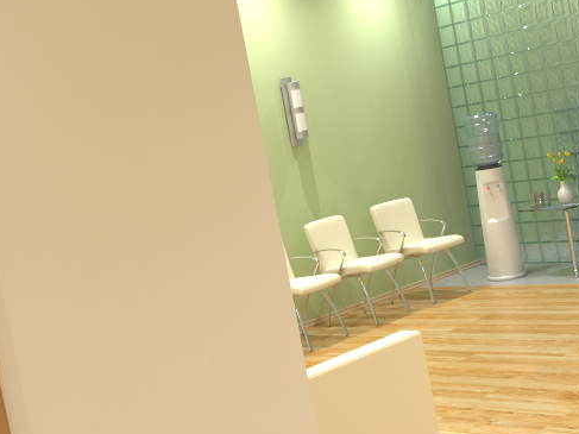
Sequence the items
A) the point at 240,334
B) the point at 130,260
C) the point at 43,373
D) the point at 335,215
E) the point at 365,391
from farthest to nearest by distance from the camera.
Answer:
1. the point at 335,215
2. the point at 365,391
3. the point at 240,334
4. the point at 130,260
5. the point at 43,373

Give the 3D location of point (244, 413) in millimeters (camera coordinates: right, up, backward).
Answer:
(-137, -595, -3204)

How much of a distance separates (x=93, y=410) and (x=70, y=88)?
0.88 metres

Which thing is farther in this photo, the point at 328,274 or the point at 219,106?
the point at 328,274

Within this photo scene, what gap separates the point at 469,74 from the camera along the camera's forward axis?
10251 mm

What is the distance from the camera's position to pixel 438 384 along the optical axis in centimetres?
637

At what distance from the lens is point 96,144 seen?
9.57 feet

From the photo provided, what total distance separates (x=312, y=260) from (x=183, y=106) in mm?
6012

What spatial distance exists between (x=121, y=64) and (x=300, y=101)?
598cm

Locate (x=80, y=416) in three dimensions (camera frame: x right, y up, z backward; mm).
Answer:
(-560, -534, -2828)

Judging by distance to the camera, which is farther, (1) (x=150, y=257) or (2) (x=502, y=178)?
(2) (x=502, y=178)

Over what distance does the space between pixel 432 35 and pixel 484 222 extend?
81.4 inches

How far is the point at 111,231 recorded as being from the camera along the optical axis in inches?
115

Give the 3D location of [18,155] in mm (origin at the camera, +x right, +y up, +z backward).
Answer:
(-707, 161, -2756)

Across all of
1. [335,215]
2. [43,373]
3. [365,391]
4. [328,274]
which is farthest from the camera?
[335,215]

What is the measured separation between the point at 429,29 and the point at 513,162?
156 centimetres

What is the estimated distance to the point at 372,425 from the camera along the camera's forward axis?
418 cm

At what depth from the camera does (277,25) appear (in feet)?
29.5

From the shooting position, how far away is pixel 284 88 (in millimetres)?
8950

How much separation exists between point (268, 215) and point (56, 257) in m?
0.76

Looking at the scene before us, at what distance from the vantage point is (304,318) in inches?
341

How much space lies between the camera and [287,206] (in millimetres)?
8922

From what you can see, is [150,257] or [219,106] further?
[219,106]
